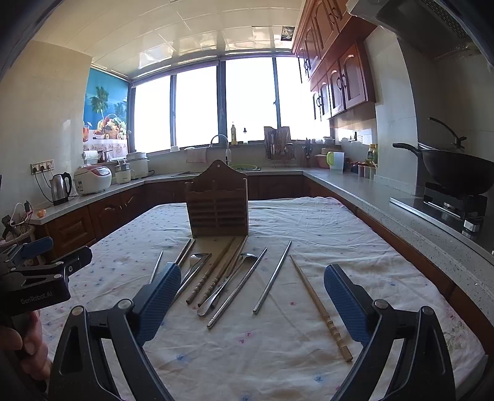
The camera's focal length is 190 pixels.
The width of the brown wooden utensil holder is 0.146 m.
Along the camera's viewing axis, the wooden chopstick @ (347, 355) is 0.135 m out.
